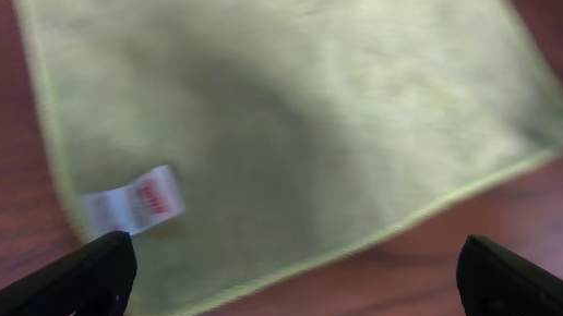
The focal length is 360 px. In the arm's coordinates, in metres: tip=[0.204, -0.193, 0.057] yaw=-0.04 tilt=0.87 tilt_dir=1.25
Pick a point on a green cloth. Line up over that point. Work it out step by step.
Green cloth: pixel (303, 63)
Going straight down, the gripper lands at: (242, 255)
Offset right in the image ≈ 0.028 m
Offset up in the image ≈ 0.100 m
Image right, in the arm's axes = (cos(yaw), sin(yaw)) = (cos(-0.04), sin(-0.04)) = (0.999, -0.040)
Image up, in the arm's axes = (-sin(yaw), cos(yaw)) = (0.040, 0.999)
Move = offset right × image right + offset up × image up = 0.028 × (0.999, -0.040) + 0.100 × (0.040, 0.999) = (0.032, 0.099) m
Goal = tip + move = (0.204, -0.193) + (0.032, 0.099) = (0.236, -0.094) m
Length of the move = √(0.032² + 0.099²) = 0.104 m
Already lined up (within 0.02 m)? 0.104 ≥ 0.02, so no
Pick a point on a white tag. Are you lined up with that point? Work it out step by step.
White tag: pixel (127, 208)
Going straight down, the gripper lands at: (242, 255)
Offset right in the image ≈ -0.050 m
Offset up in the image ≈ 0.018 m
Image right, in the arm's axes = (cos(yaw), sin(yaw)) = (cos(-0.04), sin(-0.04)) = (0.999, -0.040)
Image up, in the arm's axes = (-sin(yaw), cos(yaw)) = (0.040, 0.999)
Move = offset right × image right + offset up × image up = -0.050 × (0.999, -0.040) + 0.018 × (0.040, 0.999) = (-0.049, 0.020) m
Goal = tip + move = (0.204, -0.193) + (-0.049, 0.020) = (0.155, -0.173) m
Length of the move = √((-0.049)² + 0.020²) = 0.053 m
Lined up (within 0.02 m)? 0.053 ≥ 0.02, so no
